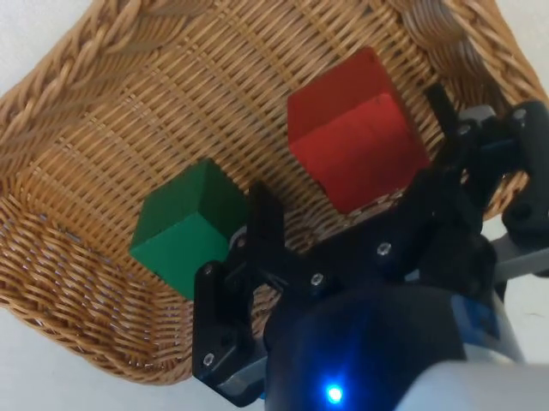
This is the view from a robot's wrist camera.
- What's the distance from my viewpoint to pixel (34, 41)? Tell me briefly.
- Pixel (34, 41) is at a depth of 27.3cm.
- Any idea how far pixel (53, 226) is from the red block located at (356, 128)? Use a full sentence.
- distance from pixel (53, 226) to the red block located at (356, 128) is roughly 21.2cm
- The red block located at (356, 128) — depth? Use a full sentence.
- The camera is separated from the red block located at (356, 128) by 23.2cm.
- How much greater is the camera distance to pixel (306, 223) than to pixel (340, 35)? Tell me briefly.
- Pixel (306, 223) is farther from the camera than pixel (340, 35) by 6.7cm.
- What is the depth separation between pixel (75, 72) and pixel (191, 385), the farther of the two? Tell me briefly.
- Relative to pixel (75, 72), pixel (191, 385) is further back by 23.7cm.
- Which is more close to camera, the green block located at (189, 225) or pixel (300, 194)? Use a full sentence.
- In this photo, of the green block located at (189, 225) and pixel (300, 194), the one closer to the camera is the green block located at (189, 225).
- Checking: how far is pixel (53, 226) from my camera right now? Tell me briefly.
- The distance from the camera to pixel (53, 226) is 33.7cm.
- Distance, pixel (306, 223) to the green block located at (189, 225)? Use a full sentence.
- The distance from pixel (306, 223) to the green block located at (189, 225) is 9.1cm.
